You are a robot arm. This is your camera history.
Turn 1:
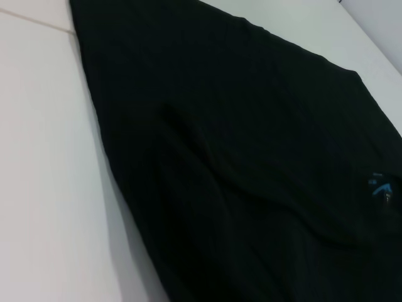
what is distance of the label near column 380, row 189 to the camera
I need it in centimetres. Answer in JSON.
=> {"answer_cm": 42.4}
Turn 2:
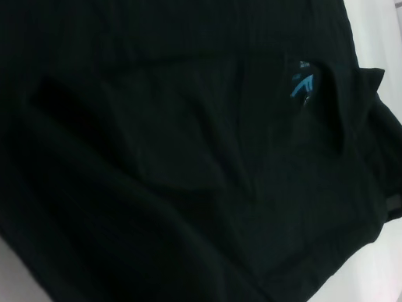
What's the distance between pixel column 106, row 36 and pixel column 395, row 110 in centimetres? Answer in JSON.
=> {"answer_cm": 59.5}
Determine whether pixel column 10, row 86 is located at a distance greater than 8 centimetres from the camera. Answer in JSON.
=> {"answer": true}
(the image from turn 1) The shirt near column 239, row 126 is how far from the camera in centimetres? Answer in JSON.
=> {"answer_cm": 34.8}
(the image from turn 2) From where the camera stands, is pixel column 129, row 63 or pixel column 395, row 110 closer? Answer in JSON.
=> {"answer": "pixel column 129, row 63"}
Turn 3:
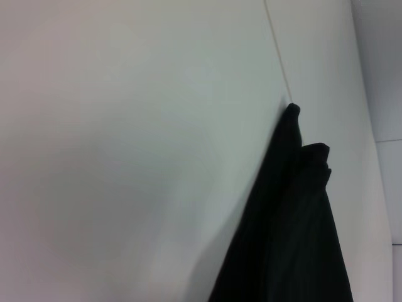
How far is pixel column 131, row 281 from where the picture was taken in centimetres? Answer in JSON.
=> {"answer_cm": 14.8}
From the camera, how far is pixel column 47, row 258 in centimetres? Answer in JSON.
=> {"answer_cm": 11.6}
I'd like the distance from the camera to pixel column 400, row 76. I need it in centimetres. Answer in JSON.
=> {"answer_cm": 87.8}
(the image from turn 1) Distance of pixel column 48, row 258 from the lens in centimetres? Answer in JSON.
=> {"answer_cm": 17.5}
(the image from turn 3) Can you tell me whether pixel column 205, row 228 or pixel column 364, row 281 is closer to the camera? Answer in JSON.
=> {"answer": "pixel column 205, row 228"}
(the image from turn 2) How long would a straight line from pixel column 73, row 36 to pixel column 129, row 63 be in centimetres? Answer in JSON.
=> {"answer_cm": 3.8}
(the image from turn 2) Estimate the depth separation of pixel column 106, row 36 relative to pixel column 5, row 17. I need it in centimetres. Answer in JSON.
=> {"answer_cm": 4.7}
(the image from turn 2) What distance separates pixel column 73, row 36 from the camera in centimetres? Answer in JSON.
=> {"answer_cm": 20.6}
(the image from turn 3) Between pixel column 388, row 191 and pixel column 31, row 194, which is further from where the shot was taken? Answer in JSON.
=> {"answer": "pixel column 388, row 191"}
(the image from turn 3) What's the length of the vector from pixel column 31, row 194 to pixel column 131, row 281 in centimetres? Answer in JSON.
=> {"answer_cm": 5.6}
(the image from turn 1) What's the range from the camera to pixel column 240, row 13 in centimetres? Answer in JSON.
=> {"answer_cm": 54.6}
